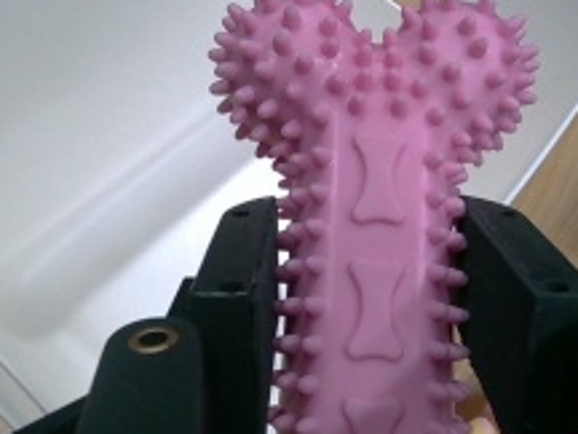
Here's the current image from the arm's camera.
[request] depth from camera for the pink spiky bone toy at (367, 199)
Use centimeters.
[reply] About 8.9 centimeters.
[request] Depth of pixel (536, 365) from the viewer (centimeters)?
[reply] 7.3 centimeters or so.
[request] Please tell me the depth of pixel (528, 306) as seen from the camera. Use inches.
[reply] Estimated at 2.8 inches.
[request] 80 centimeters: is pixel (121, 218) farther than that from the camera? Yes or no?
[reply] no
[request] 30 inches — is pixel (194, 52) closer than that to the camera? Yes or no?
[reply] yes
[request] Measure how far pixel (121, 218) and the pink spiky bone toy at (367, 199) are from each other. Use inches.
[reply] Somewhere around 10.1 inches.
